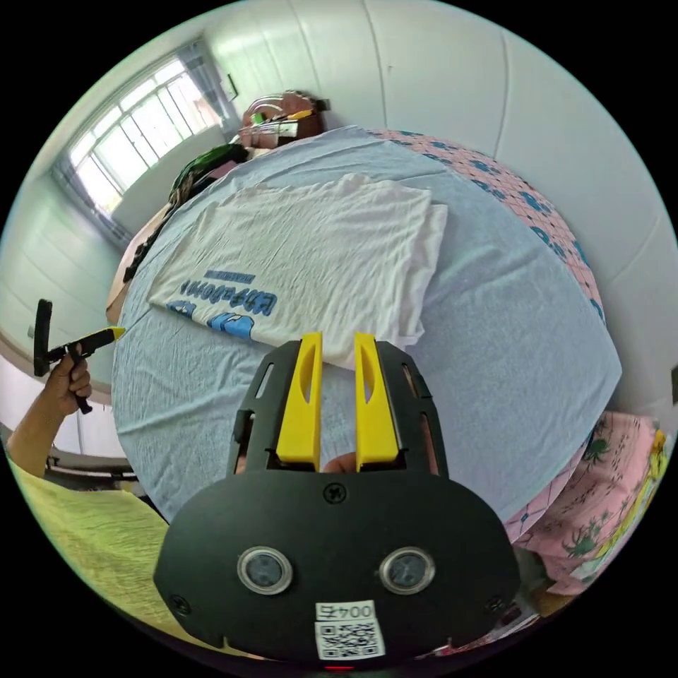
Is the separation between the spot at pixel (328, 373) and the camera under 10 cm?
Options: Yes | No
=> No
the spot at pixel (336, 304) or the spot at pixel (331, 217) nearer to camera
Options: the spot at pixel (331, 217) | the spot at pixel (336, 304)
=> the spot at pixel (336, 304)
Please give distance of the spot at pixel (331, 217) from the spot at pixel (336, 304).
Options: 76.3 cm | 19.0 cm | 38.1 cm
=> 19.0 cm
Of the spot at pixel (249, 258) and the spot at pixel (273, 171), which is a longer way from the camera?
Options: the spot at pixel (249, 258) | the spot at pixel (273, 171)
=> the spot at pixel (273, 171)
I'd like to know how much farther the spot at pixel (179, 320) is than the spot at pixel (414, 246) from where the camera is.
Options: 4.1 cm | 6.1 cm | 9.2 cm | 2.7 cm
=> 6.1 cm
